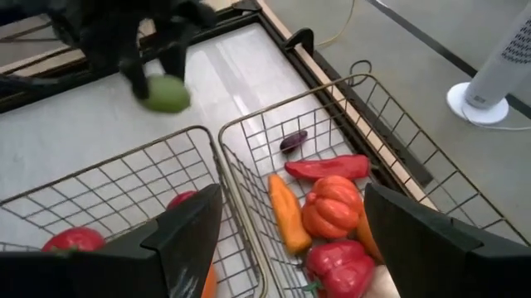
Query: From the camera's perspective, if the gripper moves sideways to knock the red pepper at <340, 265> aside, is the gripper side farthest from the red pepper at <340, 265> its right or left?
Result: left
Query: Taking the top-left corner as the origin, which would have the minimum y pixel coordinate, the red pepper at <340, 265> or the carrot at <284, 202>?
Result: the carrot
